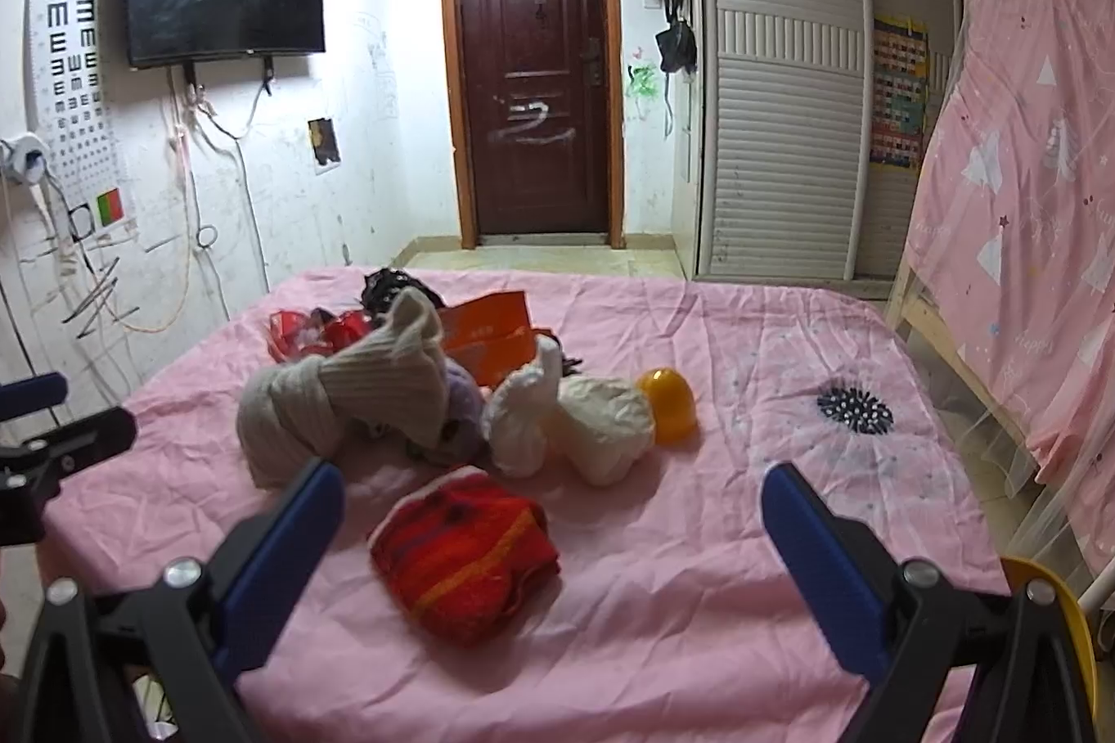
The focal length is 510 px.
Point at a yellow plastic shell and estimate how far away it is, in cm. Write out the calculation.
Position in the image: (668, 405)
Edge pixels: (658, 369), (682, 442)
Size in the image = √((682 - 658)² + (442 - 369)²) = 77 px
True size ≈ 4.2 cm
Distance from the camera = focal length · true size / size in the image = 510 · 4.2 / 77 = 27.8 cm
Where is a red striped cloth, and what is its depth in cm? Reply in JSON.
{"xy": [465, 556], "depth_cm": 17.2}
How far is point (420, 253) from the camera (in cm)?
280.7
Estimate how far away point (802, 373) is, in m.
0.305
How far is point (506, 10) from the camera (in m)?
2.267
